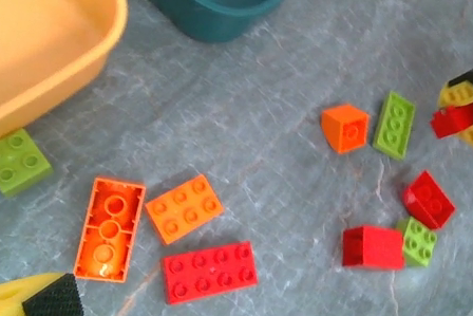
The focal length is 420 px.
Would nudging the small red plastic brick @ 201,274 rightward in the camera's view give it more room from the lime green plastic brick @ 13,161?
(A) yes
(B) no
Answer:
(A)
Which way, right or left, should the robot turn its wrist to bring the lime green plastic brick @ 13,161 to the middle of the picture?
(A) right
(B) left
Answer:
(B)
